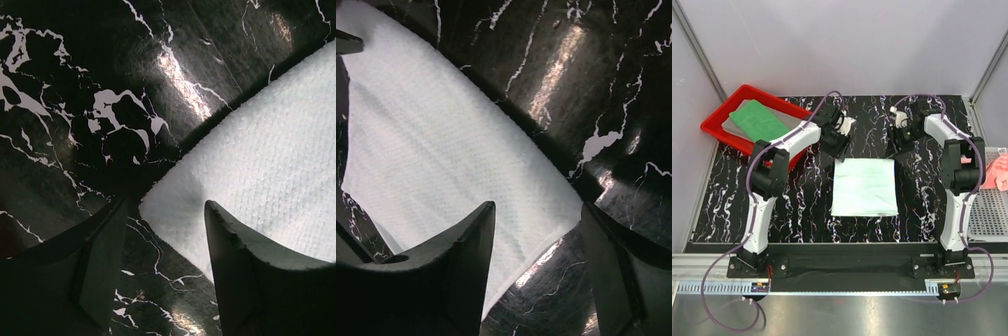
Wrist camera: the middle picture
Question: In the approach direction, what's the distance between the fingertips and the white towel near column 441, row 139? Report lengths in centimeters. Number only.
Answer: 8.4

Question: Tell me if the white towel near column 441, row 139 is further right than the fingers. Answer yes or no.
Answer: no

